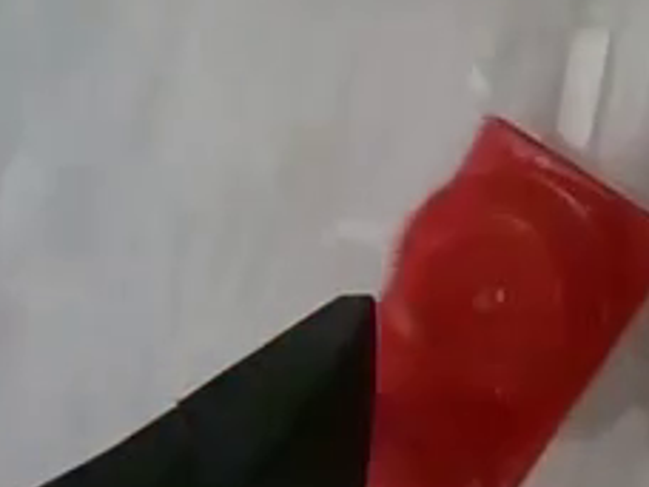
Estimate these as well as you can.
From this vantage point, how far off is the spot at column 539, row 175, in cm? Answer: 12.0
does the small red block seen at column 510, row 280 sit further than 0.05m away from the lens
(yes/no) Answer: yes
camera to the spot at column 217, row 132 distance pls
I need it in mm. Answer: 161
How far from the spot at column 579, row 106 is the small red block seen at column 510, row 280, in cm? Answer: 3.5
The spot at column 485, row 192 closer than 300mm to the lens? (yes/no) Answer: yes
